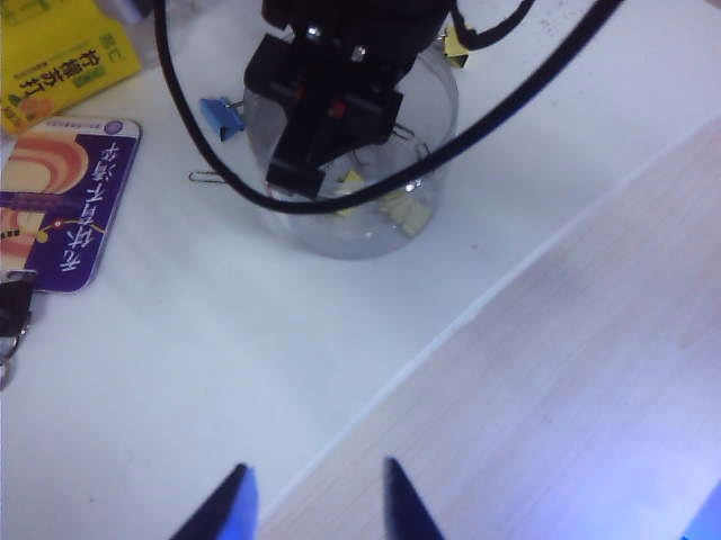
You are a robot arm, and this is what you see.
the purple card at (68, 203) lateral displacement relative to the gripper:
15.7 centimetres to the left
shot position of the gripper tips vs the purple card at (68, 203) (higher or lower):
lower
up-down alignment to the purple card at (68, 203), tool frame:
2.4 centimetres down
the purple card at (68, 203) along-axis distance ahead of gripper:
19.6 centimetres
